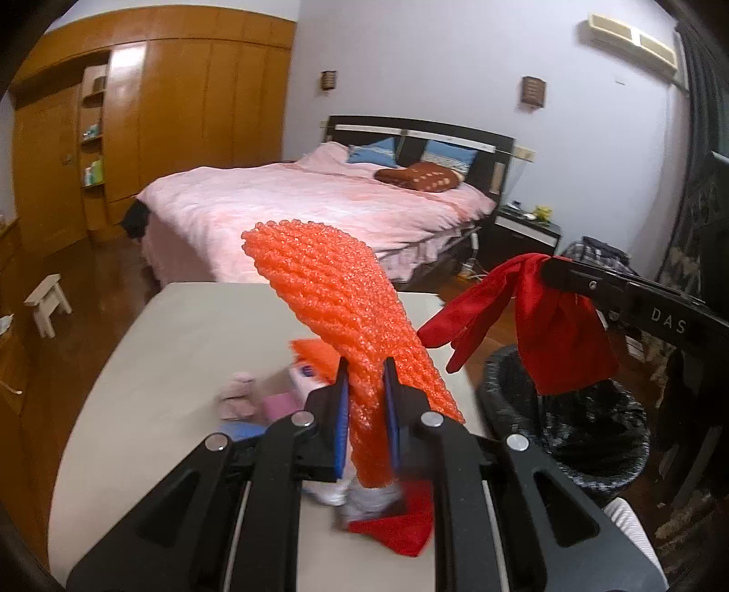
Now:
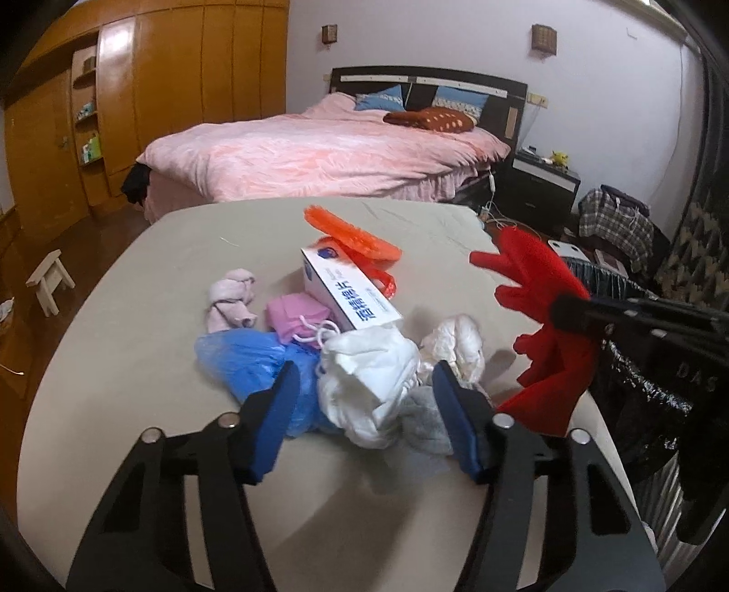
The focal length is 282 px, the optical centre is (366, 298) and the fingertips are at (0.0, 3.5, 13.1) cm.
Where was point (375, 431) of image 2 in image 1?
[339, 499]
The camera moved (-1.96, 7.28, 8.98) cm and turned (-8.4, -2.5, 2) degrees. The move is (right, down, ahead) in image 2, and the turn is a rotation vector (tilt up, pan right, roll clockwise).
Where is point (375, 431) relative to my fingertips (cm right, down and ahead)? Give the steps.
In image 1: (339, 499)
Lens distortion: too large to triangulate
Depth by eye ≈ 12.7 cm
Right of the camera ≈ 0.4 cm
Down from the camera ≈ 6.5 cm
From the fingertips = (right, down, depth) - fingertips = (0.4, 6.5, 12.7) - (0.0, 3.5, 13.1) = (0.4, 3.0, -0.4) cm
Between the fingers? no
